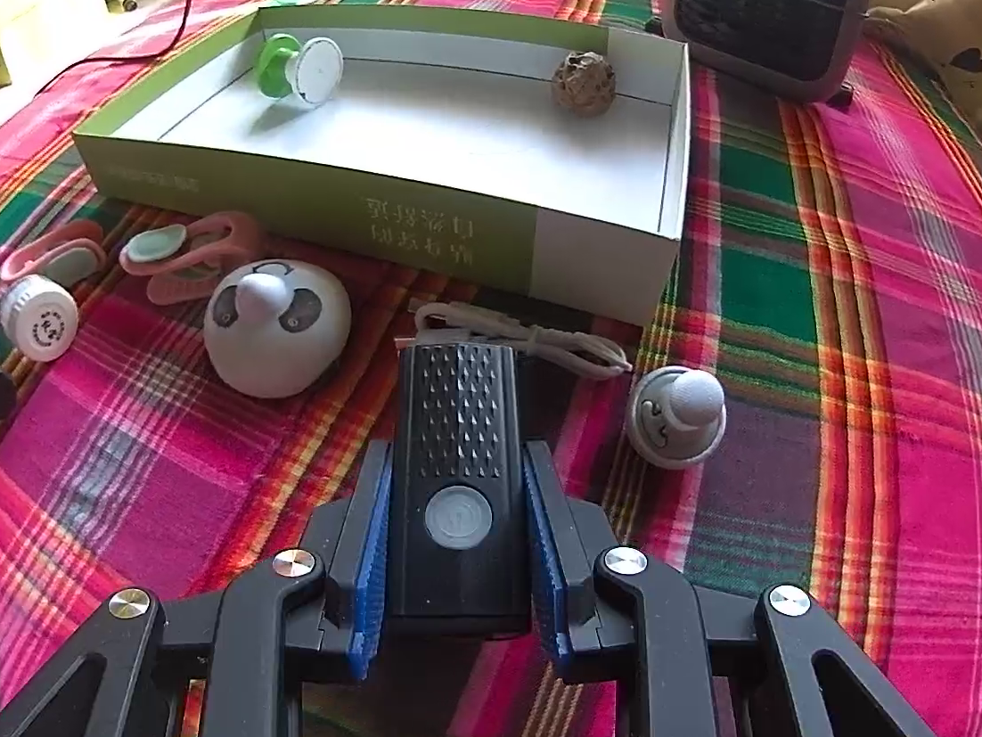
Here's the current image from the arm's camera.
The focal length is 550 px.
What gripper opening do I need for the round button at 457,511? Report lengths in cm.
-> 1.3 cm
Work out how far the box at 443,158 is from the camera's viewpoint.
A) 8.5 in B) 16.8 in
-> A) 8.5 in
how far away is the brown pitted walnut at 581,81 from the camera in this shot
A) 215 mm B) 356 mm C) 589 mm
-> A) 215 mm
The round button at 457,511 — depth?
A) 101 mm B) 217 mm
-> A) 101 mm
